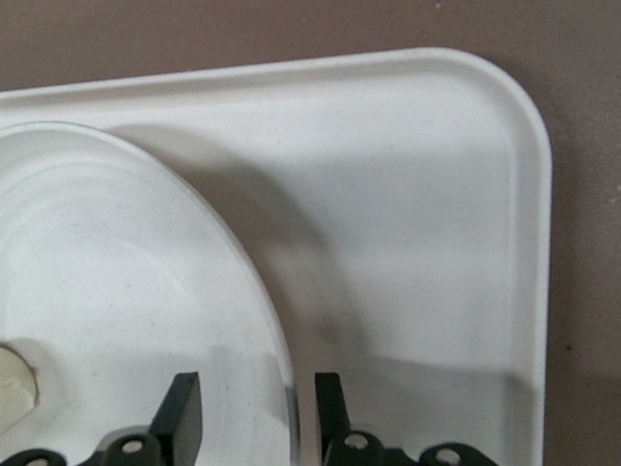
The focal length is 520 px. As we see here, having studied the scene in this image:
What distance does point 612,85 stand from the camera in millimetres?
141

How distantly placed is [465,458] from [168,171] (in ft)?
0.372

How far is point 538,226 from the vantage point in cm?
14.5

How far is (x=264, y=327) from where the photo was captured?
0.180 m

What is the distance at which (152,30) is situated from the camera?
0.635 ft

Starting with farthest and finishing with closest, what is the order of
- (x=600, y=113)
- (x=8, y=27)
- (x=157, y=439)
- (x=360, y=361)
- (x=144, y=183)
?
(x=8, y=27) → (x=144, y=183) → (x=360, y=361) → (x=600, y=113) → (x=157, y=439)

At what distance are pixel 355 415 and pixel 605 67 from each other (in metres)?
0.127

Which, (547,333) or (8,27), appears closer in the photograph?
(547,333)

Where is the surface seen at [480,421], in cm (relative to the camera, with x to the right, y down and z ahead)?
(5.1, 5.6, 15.9)

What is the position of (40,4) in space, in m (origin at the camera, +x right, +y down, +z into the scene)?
(-0.116, -0.098, 0.213)

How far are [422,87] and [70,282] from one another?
158mm

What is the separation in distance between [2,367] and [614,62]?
0.794ft

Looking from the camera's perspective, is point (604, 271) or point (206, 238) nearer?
point (604, 271)

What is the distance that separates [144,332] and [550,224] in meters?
0.147

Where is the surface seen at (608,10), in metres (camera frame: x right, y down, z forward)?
(0.080, -0.060, 0.140)

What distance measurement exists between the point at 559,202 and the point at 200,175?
0.383 feet

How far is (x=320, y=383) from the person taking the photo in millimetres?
152

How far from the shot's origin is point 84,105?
0.669 feet

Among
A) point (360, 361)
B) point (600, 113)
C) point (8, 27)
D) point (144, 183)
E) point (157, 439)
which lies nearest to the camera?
point (157, 439)

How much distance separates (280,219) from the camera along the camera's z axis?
17.7 cm

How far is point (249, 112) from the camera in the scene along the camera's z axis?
177 mm

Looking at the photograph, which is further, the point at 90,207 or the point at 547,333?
the point at 90,207

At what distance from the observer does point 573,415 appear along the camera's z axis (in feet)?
0.500
